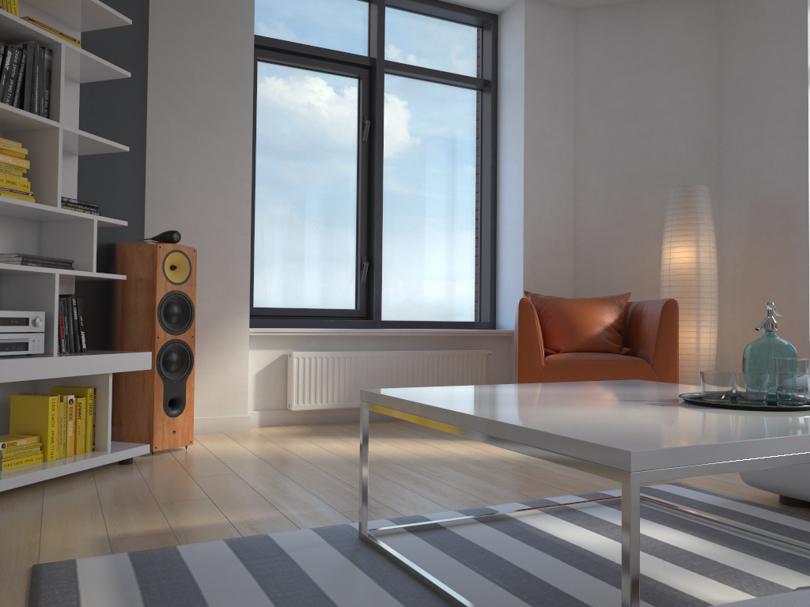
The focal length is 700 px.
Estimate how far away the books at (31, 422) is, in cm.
282.7
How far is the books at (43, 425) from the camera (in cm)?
285.7
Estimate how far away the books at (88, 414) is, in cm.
305.2
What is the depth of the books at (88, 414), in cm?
302.4
